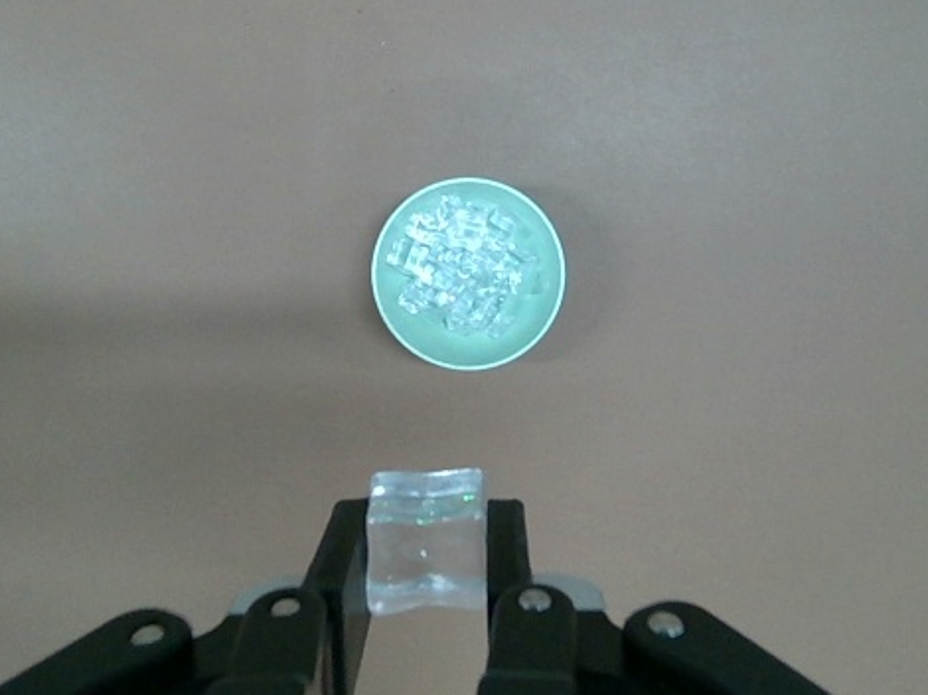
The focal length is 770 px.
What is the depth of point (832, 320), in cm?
58.2
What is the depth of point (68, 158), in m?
0.586
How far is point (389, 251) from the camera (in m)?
0.546
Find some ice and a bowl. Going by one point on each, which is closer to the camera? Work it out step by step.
Ice: at (427, 516), depth ≈ 15.1 cm
Bowl: at (423, 334), depth ≈ 56.1 cm
Comparison: 15.1 < 56.1
Answer: ice
